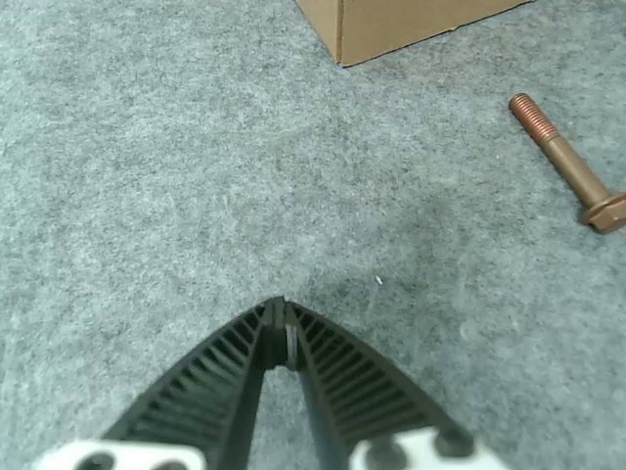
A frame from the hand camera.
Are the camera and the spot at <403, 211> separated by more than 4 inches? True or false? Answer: true
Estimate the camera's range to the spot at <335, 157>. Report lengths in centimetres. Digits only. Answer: 20.5
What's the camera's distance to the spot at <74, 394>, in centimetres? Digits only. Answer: 16.3
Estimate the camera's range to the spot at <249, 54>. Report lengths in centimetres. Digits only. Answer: 23.3
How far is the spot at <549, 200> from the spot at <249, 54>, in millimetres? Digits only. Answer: 163
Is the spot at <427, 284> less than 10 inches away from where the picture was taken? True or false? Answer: true
